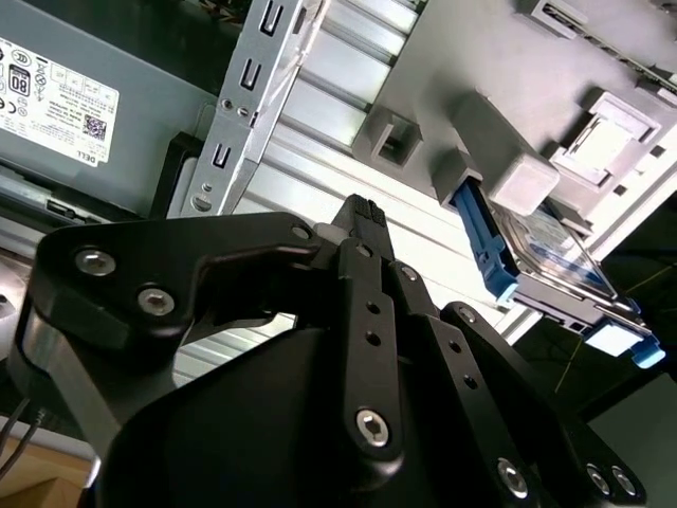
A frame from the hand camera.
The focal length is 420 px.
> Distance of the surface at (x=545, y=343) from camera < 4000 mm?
yes
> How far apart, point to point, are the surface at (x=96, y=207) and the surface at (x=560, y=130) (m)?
0.333
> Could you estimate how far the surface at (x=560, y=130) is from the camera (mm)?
333
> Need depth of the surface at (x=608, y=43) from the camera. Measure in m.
0.284
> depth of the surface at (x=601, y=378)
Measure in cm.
166.0
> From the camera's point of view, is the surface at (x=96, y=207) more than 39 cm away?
no
